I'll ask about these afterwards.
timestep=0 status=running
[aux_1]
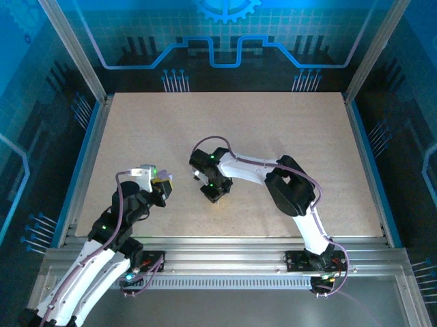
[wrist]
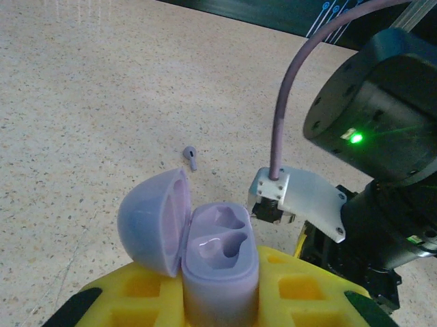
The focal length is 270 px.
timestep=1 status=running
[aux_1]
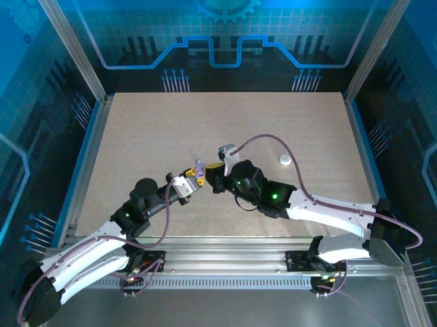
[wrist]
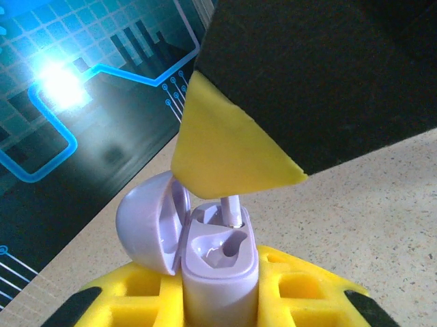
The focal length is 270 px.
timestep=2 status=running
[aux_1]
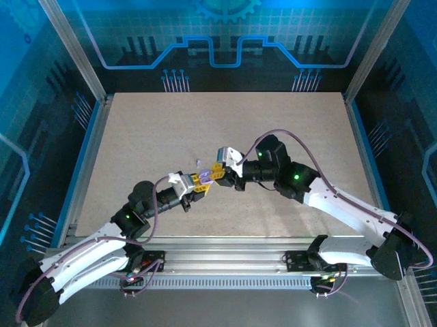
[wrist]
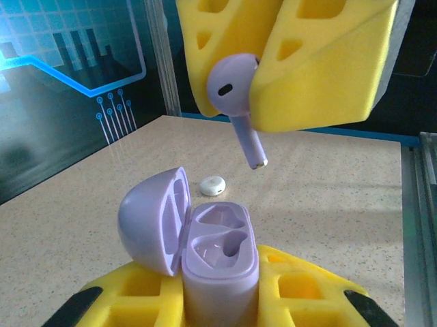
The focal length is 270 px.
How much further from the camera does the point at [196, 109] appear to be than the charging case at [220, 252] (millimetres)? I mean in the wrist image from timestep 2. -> 847 mm
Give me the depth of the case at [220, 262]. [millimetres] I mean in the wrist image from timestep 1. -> 73 mm
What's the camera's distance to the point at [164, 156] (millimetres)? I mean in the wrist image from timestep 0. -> 319 mm
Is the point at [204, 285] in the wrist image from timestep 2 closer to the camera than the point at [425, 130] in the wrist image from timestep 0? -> yes
